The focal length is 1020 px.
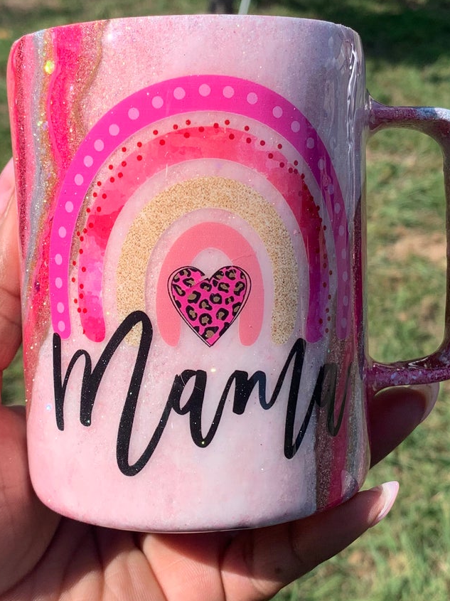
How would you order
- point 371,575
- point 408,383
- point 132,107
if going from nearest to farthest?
point 132,107, point 408,383, point 371,575

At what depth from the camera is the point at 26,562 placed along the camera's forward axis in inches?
64.6

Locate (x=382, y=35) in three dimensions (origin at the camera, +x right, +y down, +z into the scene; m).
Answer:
(0.94, -1.58, 6.08)

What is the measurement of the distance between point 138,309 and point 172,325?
0.15ft

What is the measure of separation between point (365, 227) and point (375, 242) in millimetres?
2595

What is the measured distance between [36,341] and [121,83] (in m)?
0.37

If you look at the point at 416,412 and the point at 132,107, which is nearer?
the point at 132,107

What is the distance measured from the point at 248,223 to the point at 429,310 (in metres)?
2.45

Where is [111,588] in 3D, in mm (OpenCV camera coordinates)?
(-184, 468, 1646)

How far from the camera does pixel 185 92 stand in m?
1.21

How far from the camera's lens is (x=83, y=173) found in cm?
127

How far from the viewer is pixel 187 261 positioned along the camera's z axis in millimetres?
1227

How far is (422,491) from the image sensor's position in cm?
286

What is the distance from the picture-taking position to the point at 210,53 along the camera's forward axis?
3.97ft

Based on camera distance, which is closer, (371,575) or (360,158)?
(360,158)

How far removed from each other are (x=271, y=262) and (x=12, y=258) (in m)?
0.59

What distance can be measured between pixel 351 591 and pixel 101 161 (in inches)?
66.0

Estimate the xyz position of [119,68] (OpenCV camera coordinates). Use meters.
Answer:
(-0.13, -0.28, 1.23)

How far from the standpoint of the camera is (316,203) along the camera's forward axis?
4.17 feet

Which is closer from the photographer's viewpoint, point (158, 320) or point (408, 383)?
point (158, 320)

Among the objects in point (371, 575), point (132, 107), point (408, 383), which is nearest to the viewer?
point (132, 107)

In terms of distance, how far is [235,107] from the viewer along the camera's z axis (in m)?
1.21

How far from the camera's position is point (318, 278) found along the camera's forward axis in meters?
1.29
